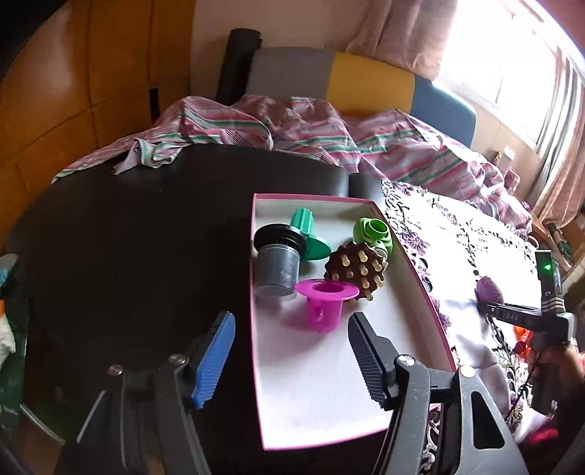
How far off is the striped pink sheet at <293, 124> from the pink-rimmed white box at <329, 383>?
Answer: 70.5 cm
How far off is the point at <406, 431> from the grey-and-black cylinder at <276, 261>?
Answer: 18.0 cm
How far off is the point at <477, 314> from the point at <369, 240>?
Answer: 22.1 cm
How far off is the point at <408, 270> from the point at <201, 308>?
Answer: 24.5 cm
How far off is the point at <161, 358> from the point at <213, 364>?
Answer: 14.0 cm
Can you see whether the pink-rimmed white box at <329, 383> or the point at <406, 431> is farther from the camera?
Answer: the pink-rimmed white box at <329, 383>
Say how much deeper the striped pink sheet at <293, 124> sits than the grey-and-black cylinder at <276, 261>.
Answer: 42.5 cm
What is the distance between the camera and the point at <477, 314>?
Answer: 24.8 cm
